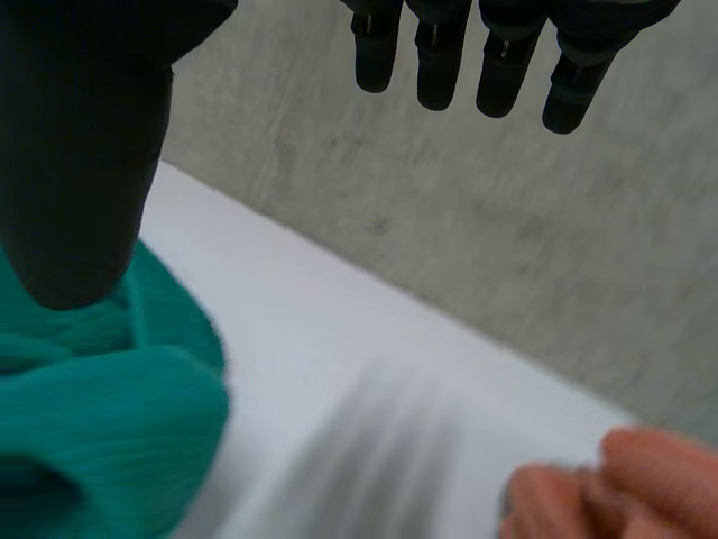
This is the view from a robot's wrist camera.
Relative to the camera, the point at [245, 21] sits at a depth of 0.645 m.
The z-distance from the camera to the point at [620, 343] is 0.559 m.
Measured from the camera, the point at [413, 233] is 0.627 m away.
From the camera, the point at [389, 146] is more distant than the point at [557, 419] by 0.123 m.
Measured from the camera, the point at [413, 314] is 0.591 m away.
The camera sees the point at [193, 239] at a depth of 0.540 m.
